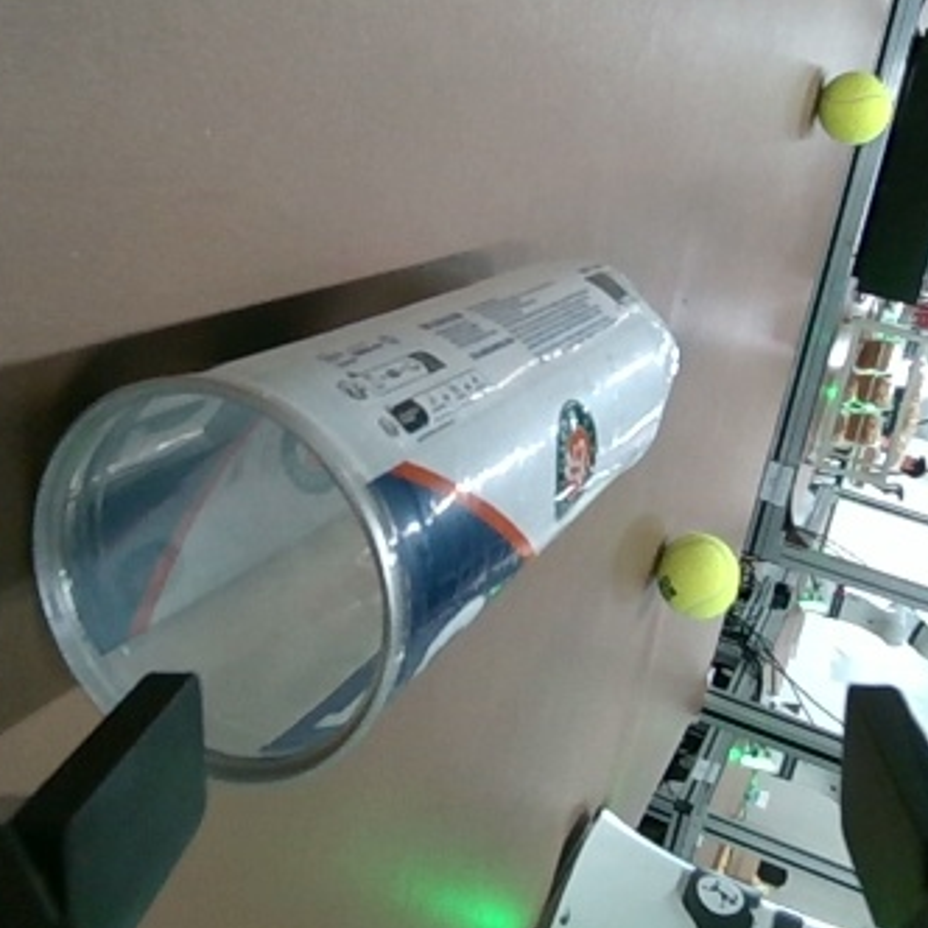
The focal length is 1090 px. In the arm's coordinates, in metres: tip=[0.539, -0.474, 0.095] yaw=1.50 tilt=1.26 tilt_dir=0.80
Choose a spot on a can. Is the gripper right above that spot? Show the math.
Can: at (283, 524)
Going straight down, the gripper lands at: (6, 537)
Offset right in the image ≈ 0.049 m
Offset up in the image ≈ -0.049 m
Image right, in the arm's axes = (cos(yaw), sin(yaw)) = (cos(1.50), sin(1.50)) = (0.071, 0.997)
Image up, in the arm's axes = (-sin(yaw), cos(yaw)) = (-0.997, 0.071)
Move = offset right × image right + offset up × image up = 0.049 × (0.071, 0.997) + (-0.049) × (-0.997, 0.071) = (0.052, 0.045) m
Goal = tip + move = (0.539, -0.474) + (0.052, 0.045) = (0.591, -0.429) m
Distance to move = √(0.052² + 0.045²) = 0.069 m
Lined up (within 0.02 m)? 0.069 ≥ 0.02, so no
